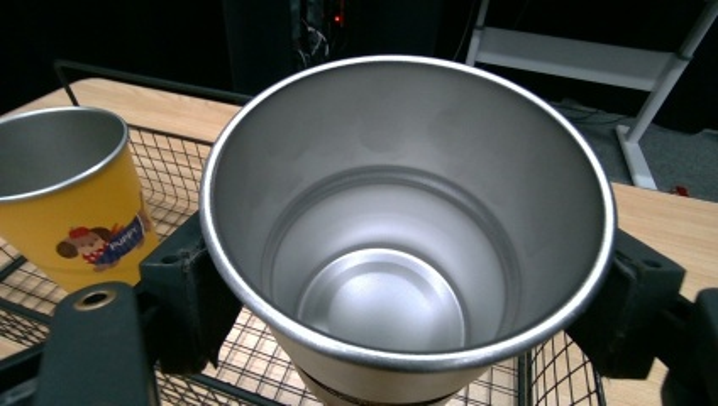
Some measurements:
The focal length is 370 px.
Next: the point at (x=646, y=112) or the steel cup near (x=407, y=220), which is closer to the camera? the steel cup near (x=407, y=220)
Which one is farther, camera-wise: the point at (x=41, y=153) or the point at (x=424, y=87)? the point at (x=41, y=153)
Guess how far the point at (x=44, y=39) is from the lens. 105.1 centimetres
